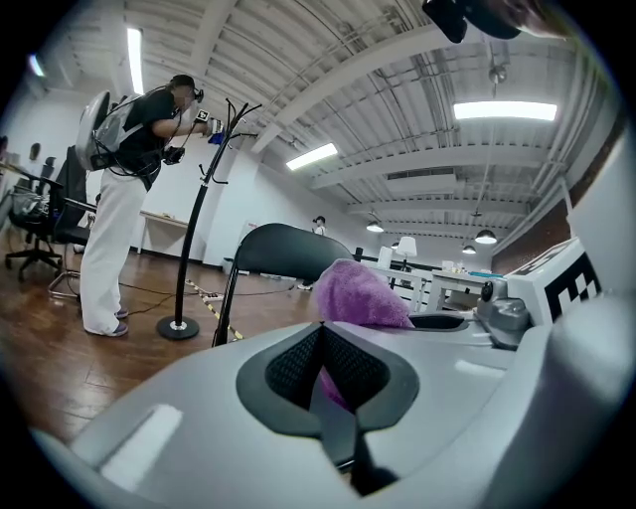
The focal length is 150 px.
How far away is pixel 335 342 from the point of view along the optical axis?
0.090 metres

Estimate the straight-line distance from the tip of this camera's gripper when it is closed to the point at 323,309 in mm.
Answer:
24

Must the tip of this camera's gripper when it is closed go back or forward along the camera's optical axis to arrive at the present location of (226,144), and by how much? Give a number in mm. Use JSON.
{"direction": "forward", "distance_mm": 699}

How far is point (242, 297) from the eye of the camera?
171.3 cm

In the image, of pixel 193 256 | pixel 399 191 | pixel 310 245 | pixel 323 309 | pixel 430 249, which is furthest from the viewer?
pixel 430 249

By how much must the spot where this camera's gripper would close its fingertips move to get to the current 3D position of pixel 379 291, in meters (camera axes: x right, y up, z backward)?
(0.045, 0.018, -0.013)

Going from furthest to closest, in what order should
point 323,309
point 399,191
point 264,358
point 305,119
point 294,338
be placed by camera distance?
point 399,191
point 305,119
point 323,309
point 294,338
point 264,358

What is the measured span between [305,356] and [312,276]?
1.319 feet

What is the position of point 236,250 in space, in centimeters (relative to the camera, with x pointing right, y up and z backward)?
(-173.8, 2.2, -293.3)

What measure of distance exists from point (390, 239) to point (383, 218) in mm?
792

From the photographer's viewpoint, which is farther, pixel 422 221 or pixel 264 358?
pixel 422 221

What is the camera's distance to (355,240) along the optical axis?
5.126 metres

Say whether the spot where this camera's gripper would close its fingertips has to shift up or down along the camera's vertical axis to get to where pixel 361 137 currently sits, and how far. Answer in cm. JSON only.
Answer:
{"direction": "up", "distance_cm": 211.2}

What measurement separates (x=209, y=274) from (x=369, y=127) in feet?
11.920

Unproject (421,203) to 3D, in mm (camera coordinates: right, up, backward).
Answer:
(2865, 1328, -3587)

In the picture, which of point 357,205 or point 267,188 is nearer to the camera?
point 267,188

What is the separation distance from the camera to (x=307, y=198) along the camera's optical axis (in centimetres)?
409.8

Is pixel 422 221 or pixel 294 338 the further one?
pixel 422 221

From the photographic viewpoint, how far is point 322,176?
3.794 meters

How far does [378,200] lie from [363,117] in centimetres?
286.9

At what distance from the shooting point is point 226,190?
2.589 metres

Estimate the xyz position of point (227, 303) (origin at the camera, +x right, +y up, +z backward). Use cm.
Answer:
(-22.3, -12.9, -32.2)

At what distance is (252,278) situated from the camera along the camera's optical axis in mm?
2813

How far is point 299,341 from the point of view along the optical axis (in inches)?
3.16

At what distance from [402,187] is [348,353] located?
12.197 ft

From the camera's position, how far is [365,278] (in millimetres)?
134

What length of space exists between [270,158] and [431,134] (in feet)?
10.913
